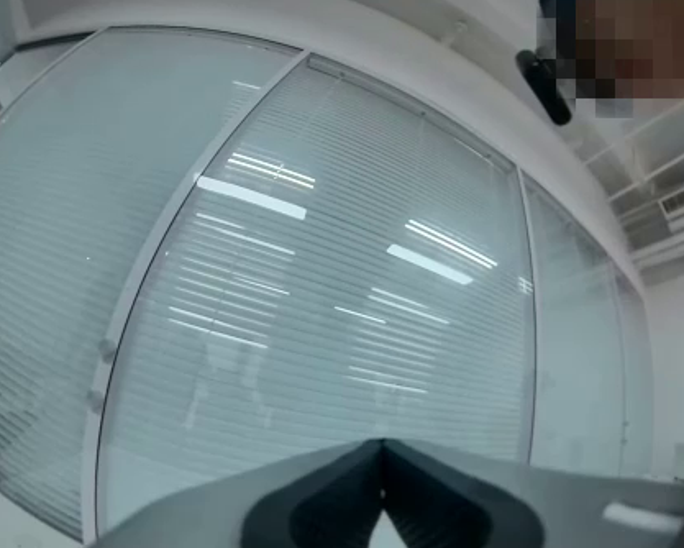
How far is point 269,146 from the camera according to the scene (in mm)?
726

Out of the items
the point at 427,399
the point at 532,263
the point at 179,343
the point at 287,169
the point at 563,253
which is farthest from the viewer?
the point at 563,253

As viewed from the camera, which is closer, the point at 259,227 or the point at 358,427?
the point at 358,427

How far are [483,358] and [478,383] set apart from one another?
0.09 meters

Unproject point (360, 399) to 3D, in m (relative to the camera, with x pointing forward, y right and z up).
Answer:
(0.524, 0.039, -0.291)

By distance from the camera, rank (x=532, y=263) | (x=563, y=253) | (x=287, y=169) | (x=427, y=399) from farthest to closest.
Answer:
1. (x=563, y=253)
2. (x=532, y=263)
3. (x=287, y=169)
4. (x=427, y=399)

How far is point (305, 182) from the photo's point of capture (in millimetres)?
712

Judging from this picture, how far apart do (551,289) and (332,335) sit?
1153 mm

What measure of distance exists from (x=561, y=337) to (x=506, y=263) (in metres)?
0.51

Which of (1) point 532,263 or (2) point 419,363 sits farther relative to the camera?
(1) point 532,263

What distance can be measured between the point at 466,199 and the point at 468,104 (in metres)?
0.99

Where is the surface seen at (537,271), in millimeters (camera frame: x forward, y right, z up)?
(973, 912, 45)

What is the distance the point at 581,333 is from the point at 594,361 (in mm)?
227

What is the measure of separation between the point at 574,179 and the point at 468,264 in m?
2.18

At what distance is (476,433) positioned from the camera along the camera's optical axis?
58.3 centimetres

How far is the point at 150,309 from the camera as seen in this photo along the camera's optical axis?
0.46 metres

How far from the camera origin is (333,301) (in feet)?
1.97

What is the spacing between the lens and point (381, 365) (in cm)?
57.4

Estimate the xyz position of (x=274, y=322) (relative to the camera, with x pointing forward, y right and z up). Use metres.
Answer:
(0.534, -0.150, -0.104)

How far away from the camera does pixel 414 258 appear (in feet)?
2.42

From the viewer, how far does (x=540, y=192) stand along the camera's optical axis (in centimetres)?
131.6

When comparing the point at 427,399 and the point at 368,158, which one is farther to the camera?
the point at 368,158

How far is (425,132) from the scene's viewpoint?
1053 millimetres
